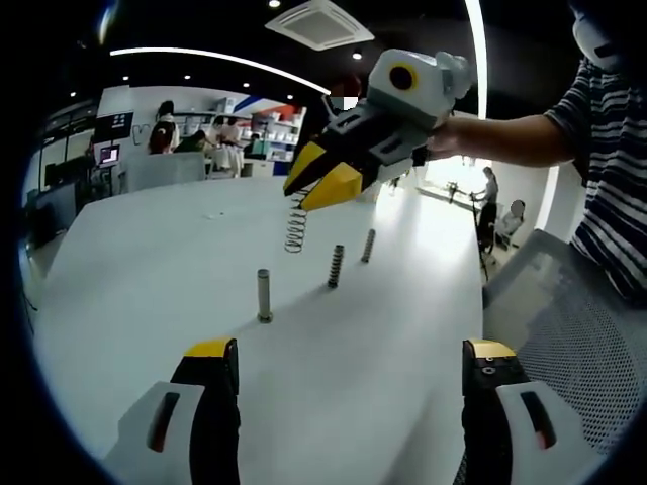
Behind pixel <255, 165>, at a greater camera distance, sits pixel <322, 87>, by 2.9 feet.
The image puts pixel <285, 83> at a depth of 12.3 feet.
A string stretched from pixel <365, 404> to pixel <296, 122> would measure 19.0 feet.
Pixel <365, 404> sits 0.5 feet from the camera.
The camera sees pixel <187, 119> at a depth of 10.0 feet.
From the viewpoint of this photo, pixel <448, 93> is 0.4 feet away.
